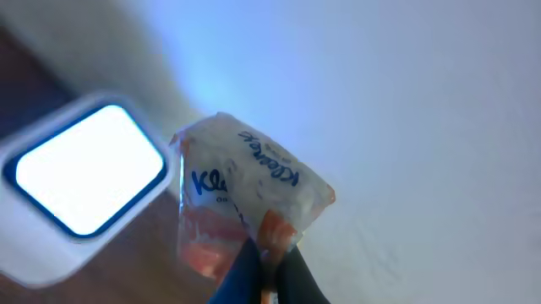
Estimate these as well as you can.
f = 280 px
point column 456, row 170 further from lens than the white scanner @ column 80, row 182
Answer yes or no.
Yes.
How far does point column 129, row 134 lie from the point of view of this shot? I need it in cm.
21.3 cm.
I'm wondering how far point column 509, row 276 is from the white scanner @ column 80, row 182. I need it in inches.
15.3 in.
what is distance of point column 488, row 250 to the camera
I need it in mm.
257 mm.
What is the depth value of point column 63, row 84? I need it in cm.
26.3 cm.
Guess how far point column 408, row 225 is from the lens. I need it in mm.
268 mm.
